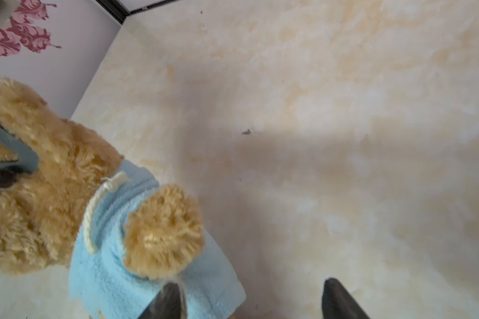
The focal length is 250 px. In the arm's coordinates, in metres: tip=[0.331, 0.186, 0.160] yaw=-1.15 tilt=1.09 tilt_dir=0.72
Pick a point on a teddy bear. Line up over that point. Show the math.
Teddy bear: at (90, 215)
Spot straight below the gripper: (337, 302)
Offset right in the image ≈ -0.112 m
Offset up in the image ≈ 0.044 m
Image right, in the arm's axes = (cos(yaw), sin(yaw)) = (cos(-1.15), sin(-1.15)) = (0.408, -0.913)
Image up, in the arm's axes = (-sin(yaw), cos(yaw)) = (0.913, 0.408)
Move = offset right × image right + offset up × image up = -0.112 × (0.408, -0.913) + 0.044 × (0.913, 0.408) = (-0.006, 0.120) m
Target = tip + move = (0.331, 0.186) + (-0.006, 0.120) = (0.325, 0.306) m
Distance to move = √((-0.006)² + 0.120²) = 0.120 m
Lined up already (within 0.02 m)? 0.120 ≥ 0.02, so no
